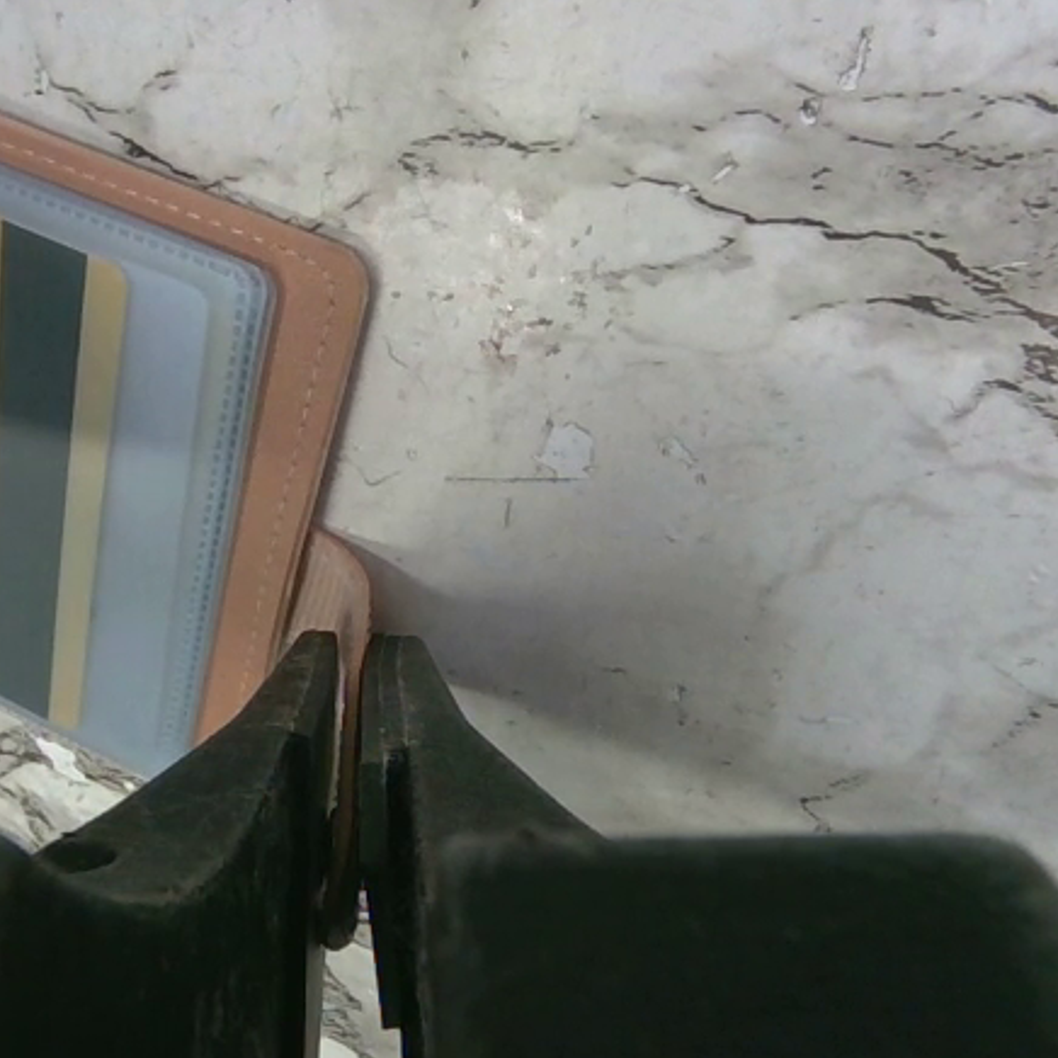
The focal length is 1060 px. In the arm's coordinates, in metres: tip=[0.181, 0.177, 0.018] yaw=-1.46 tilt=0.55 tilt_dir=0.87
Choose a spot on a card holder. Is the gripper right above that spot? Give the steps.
Card holder: at (316, 396)
Going straight down, the gripper lands at: (367, 640)
Offset right in the image ≈ -0.007 m
Offset up in the image ≈ 0.036 m
Image right, in the arm's axes = (cos(yaw), sin(yaw)) = (cos(-1.46), sin(-1.46)) = (0.111, -0.994)
Image up, in the arm's axes = (-sin(yaw), cos(yaw)) = (0.994, 0.111)
Move = offset right × image right + offset up × image up = -0.007 × (0.111, -0.994) + 0.036 × (0.994, 0.111) = (0.035, 0.011) m
Target = tip + move = (0.181, 0.177) + (0.035, 0.011) = (0.216, 0.188) m
Length of the move = √(0.035² + 0.011²) = 0.037 m
Lined up (within 0.02 m)? 0.037 ≥ 0.02, so no
